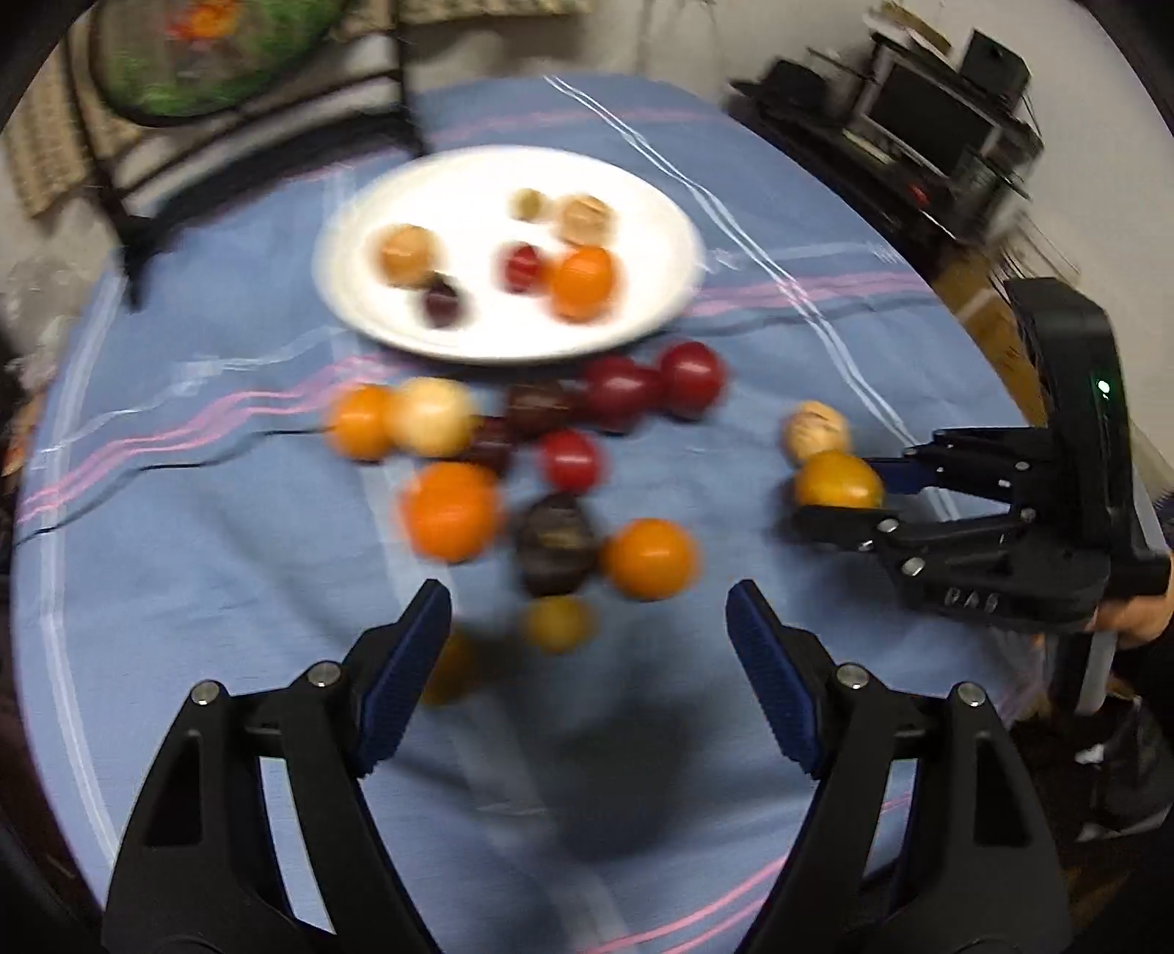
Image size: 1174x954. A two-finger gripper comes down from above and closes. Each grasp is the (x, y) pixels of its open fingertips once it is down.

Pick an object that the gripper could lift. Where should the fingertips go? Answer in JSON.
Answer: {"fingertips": [[529, 305], [632, 296]]}

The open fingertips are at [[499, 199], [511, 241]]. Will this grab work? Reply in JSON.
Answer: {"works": false, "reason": "slips"}

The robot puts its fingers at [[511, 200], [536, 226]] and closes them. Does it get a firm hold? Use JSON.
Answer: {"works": true}

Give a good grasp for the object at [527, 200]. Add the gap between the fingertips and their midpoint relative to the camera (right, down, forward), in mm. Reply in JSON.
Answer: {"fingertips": [[485, 211], [579, 208]], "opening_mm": 74, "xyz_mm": [-42, -199, 308]}

